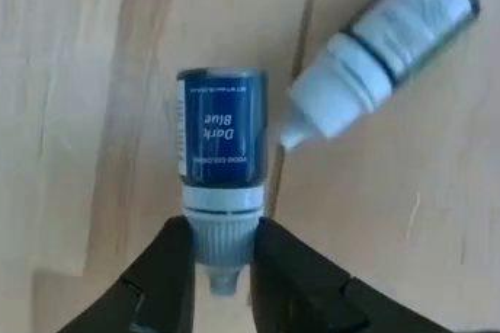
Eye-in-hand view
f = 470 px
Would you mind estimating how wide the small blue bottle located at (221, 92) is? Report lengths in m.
Approximately 0.017 meters.
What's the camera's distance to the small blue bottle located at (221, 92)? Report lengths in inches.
3.6 inches from the camera.
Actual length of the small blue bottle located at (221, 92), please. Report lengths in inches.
That's around 1.8 inches.
